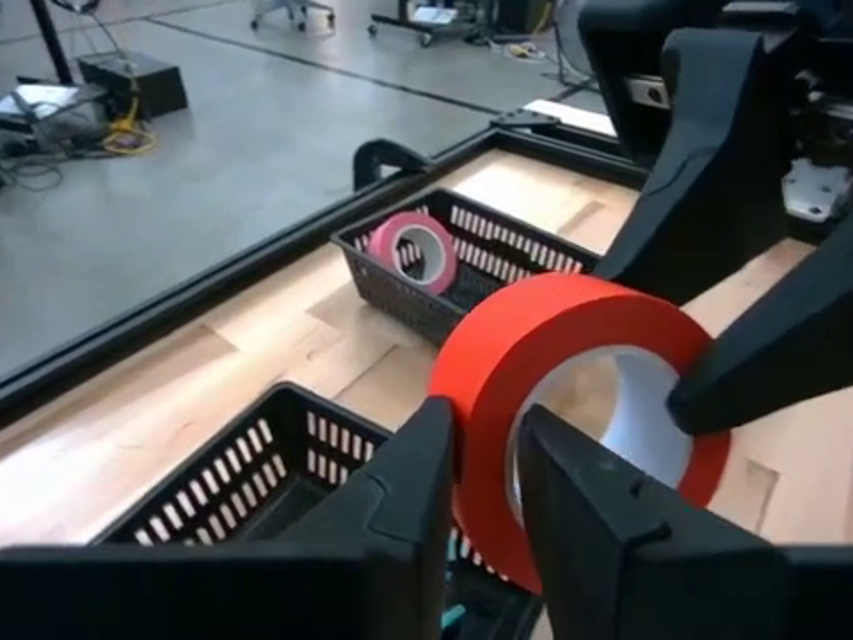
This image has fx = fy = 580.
**Question:** To move the red tape roll at (557, 319) off the picture by the shortest route, should it be slid left or right? Format: JSON
**Answer:** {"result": "right"}

**Question:** If the left half of the photo were blacked out, could you still see the red tape roll at (557, 319)? Format: JSON
**Answer:** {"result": "yes"}

